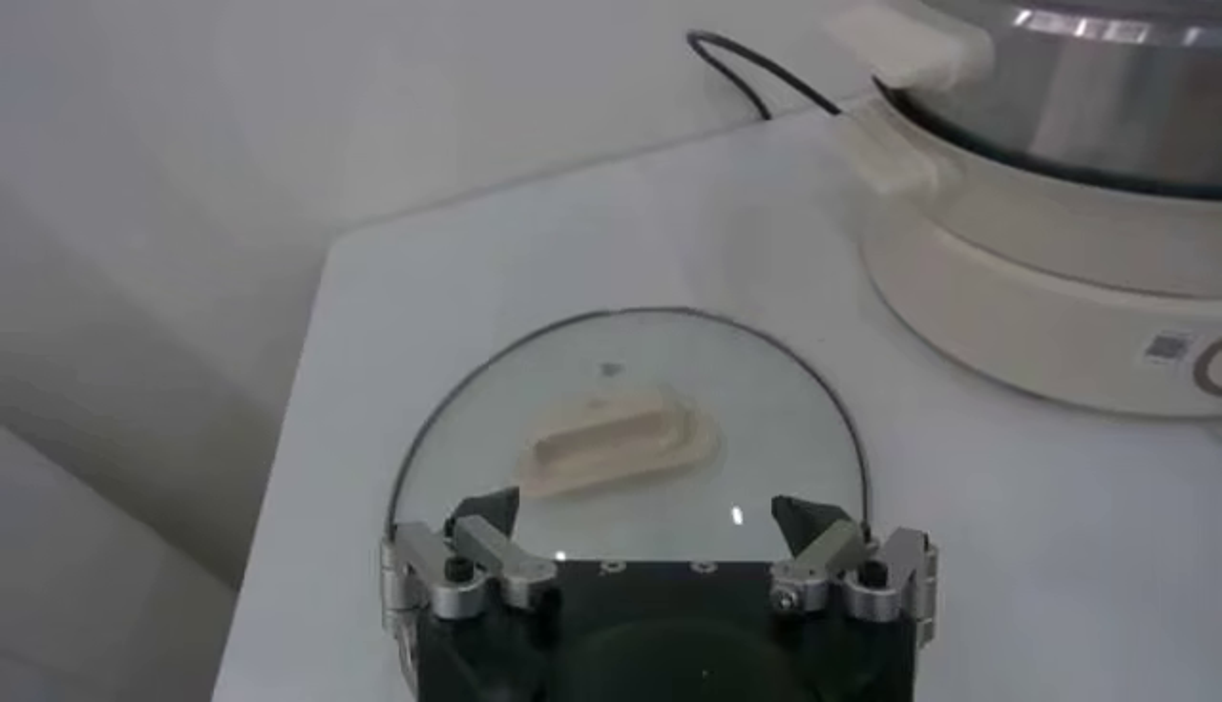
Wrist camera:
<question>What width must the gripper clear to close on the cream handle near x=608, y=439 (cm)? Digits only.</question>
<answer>4.5</answer>
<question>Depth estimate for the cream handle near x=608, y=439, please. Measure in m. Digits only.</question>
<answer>0.343</answer>
